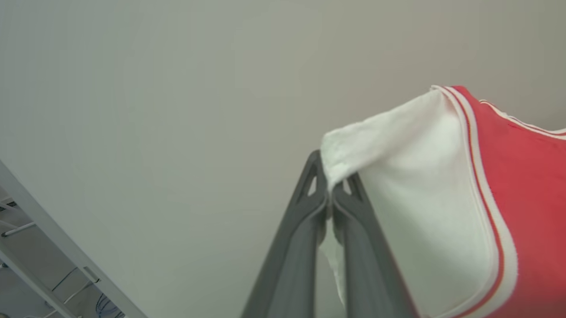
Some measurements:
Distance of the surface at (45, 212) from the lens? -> 42.0 cm
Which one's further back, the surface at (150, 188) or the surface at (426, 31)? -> The surface at (150, 188)
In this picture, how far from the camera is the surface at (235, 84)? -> 34.0 cm
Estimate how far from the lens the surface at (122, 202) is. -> 41.5 cm
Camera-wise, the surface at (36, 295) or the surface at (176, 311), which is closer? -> The surface at (176, 311)
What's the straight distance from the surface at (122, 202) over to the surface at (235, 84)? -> 23.0 cm
